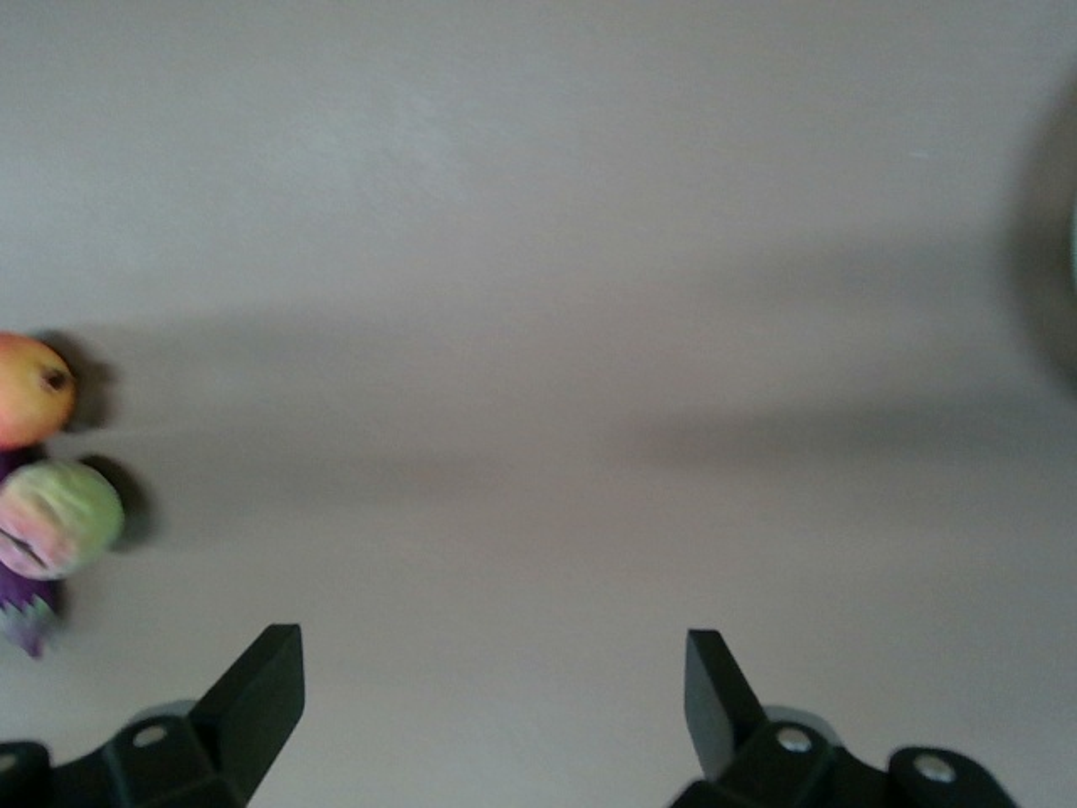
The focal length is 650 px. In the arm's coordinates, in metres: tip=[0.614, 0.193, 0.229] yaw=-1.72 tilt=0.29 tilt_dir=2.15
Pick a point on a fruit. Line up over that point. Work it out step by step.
Fruit: pixel (36, 377)
Going straight down, the gripper lands at: (606, 390)
Gap right in the picture ≈ -0.361 m
Gap up in the picture ≈ 0.002 m
Picture right, in the arm's axes = (cos(yaw), sin(yaw)) = (cos(-1.72), sin(-1.72)) = (-0.149, -0.989)
Picture up, in the arm's axes = (-sin(yaw), cos(yaw)) = (0.989, -0.149)
Move = gap right * picture right + gap up * picture up = -0.361 * (-0.149, -0.989) + 0.002 * (0.989, -0.149) = (0.056, 0.357) m
Target = tip + move = (0.614, 0.193) + (0.056, 0.357) = (0.670, 0.550) m
Distance to move = sqrt(0.056^2 + 0.357^2) = 0.361 m
Lined up to begin with (within 0.02 m)? 0.361 >= 0.02, so no
